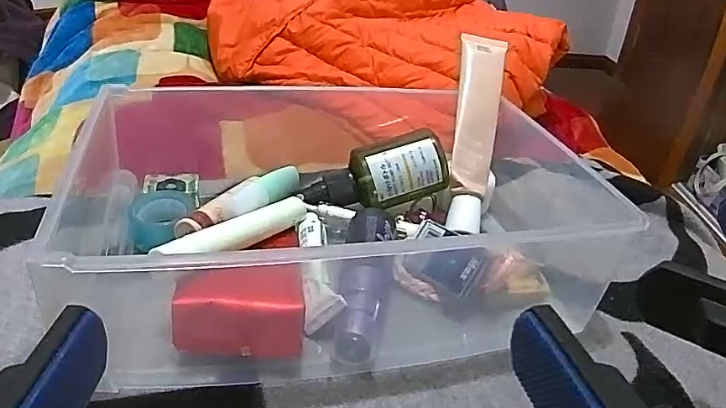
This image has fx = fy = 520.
Operator: To make the red block at pixel [237, 316] bump the purple bottle at pixel [367, 297] by a sideways shove, should the shove go rightward or leftward, as the camera sees it?
Robot: Rightward.
Operator: If the wrist camera rolled 180 degrees about its lens axis, on which side of the red block at pixel [237, 316] would the purple bottle at pixel [367, 297] appear, right or left?
Robot: Left.
